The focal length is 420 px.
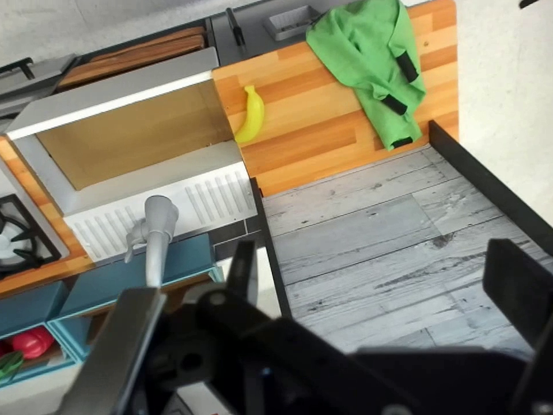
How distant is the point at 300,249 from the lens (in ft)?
2.081

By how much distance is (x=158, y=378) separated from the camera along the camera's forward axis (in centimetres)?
11.1

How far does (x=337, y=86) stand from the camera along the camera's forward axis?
2.215 ft

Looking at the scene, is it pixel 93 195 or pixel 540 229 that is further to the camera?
pixel 93 195

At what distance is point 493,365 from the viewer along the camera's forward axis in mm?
90

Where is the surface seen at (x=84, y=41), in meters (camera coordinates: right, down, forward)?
(-0.476, -0.414, 1.086)

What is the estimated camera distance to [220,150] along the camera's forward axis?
0.796 meters

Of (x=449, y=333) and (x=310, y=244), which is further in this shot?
(x=310, y=244)

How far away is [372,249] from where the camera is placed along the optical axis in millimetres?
585

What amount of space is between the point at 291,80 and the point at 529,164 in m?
1.120

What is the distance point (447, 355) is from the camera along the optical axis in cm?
9.4

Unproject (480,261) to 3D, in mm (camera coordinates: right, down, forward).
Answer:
(252, 67, 509)

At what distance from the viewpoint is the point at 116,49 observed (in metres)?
1.057

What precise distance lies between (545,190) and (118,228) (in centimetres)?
142.6

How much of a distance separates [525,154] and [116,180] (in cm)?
127.3

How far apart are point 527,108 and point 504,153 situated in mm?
158

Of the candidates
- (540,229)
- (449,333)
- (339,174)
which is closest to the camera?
(449,333)

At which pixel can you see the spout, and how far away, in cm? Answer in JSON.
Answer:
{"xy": [158, 248], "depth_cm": 62.0}
